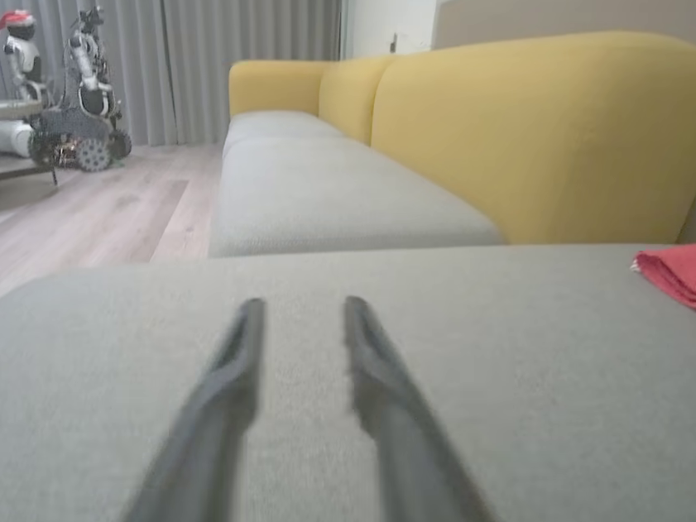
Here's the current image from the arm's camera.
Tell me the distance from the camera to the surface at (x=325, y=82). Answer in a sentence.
The surface at (x=325, y=82) sits about 8.4 ft away.
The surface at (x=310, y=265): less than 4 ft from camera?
Yes.
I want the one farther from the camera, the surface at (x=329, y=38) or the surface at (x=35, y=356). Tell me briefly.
The surface at (x=329, y=38), by depth.
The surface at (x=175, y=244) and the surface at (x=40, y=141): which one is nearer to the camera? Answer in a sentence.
The surface at (x=175, y=244) is closer.
